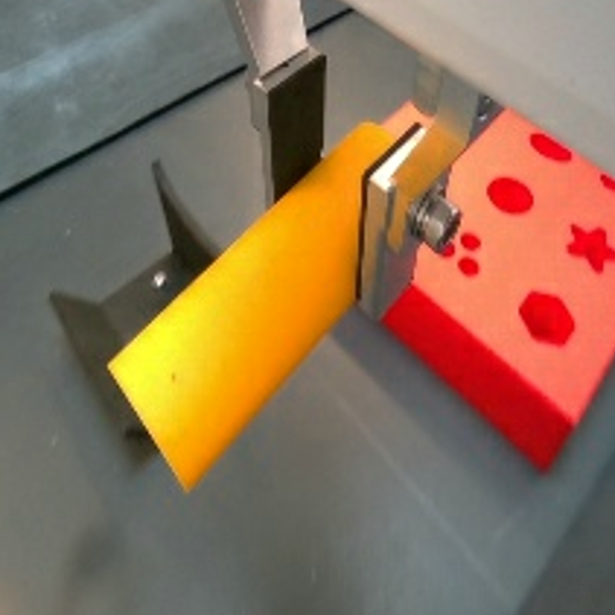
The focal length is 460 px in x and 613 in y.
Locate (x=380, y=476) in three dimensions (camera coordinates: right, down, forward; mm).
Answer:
(48, 84, 298)

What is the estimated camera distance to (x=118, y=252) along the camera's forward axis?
1.362 feet

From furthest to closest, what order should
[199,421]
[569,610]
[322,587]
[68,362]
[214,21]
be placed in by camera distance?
[214,21] > [68,362] > [322,587] > [569,610] > [199,421]

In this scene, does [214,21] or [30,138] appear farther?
[214,21]

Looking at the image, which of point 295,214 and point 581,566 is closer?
point 295,214

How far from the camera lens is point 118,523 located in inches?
11.34

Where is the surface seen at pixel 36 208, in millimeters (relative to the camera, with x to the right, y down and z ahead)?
(-266, -73, 450)

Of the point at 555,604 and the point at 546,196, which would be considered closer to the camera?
the point at 555,604

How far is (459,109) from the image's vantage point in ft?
0.35

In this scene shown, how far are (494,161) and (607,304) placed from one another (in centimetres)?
13.1

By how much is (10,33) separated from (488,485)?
53.8 centimetres

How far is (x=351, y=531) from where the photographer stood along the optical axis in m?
0.28

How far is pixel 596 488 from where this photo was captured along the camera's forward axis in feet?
0.93

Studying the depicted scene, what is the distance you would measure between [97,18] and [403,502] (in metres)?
0.49

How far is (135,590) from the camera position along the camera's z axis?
0.27 metres

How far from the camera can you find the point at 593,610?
22.0 centimetres

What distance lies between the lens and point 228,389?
5.01 inches

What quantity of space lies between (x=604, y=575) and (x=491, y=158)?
25.2cm

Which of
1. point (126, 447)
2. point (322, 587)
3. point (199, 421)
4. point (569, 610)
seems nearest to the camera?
point (199, 421)

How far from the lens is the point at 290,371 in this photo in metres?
0.14

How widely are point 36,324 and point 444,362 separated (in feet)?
1.07

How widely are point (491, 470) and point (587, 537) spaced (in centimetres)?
6.1

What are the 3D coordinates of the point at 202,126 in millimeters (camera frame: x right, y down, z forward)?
(-117, -151, 513)
